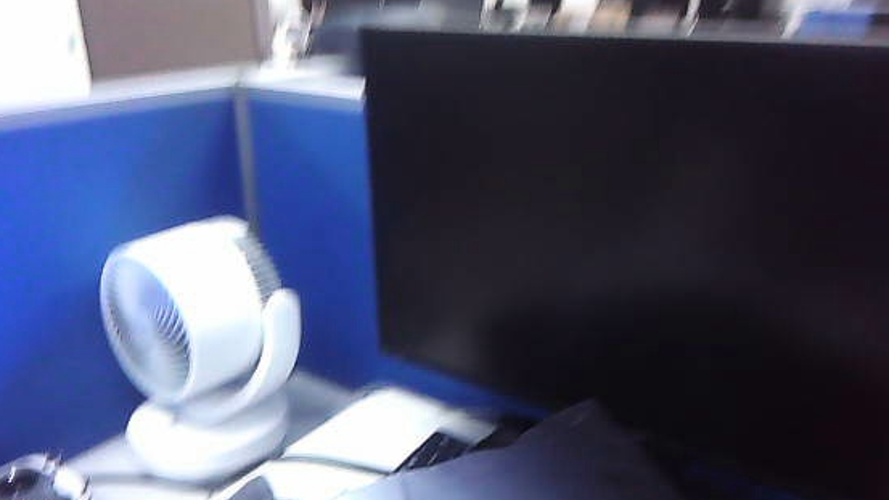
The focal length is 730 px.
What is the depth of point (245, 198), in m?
1.104
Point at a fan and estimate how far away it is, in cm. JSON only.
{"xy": [200, 320], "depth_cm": 83.7}
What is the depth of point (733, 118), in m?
0.528
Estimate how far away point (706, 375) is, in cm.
62.0
